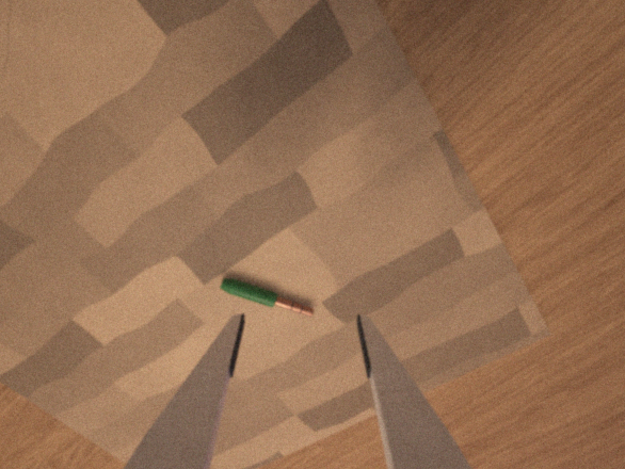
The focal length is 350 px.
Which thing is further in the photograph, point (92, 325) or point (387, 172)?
point (92, 325)

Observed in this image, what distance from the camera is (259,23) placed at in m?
0.183

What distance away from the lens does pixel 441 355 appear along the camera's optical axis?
292 mm

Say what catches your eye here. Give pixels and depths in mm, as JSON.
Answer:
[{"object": "plug", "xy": [261, 296], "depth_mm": 249}]

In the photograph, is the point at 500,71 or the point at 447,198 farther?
the point at 447,198

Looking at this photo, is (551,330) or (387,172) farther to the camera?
(551,330)

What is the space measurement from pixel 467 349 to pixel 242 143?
23.7 centimetres

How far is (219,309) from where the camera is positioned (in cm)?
26.6

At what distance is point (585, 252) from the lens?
25.2 centimetres

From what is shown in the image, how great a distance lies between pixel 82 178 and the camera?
0.218 m

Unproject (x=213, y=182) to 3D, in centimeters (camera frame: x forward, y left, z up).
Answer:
(22.1, 6.3, 3.3)

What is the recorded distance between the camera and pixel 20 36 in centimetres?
18.2

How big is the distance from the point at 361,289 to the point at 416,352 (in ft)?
0.261

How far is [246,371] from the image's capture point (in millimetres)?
296

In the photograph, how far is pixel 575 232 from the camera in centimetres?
24.5

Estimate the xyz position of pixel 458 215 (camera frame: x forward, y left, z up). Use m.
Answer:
(0.236, -0.097, 0.012)

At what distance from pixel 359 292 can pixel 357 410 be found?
0.130 m

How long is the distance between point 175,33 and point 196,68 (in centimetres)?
1.9
